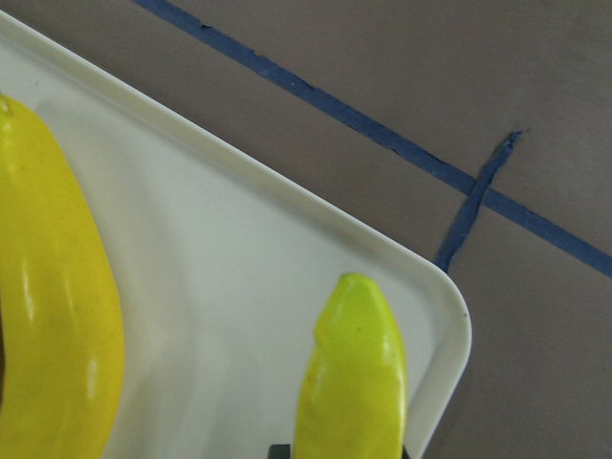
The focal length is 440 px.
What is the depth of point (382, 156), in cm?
22.6
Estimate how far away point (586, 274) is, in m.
0.222
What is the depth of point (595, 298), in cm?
22.0
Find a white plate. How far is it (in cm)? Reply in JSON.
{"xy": [228, 255], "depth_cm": 21.2}
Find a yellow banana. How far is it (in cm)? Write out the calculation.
Location: (351, 406)
Endpoints: (309, 364), (406, 376)
Apparent span = √((406 - 309)² + (376 - 364)²) = 98 px
Physical span ≈ 2.8 cm
Depth = focal length × physical span / apparent span = 440 × 2.8 / 98 = 12.6 cm
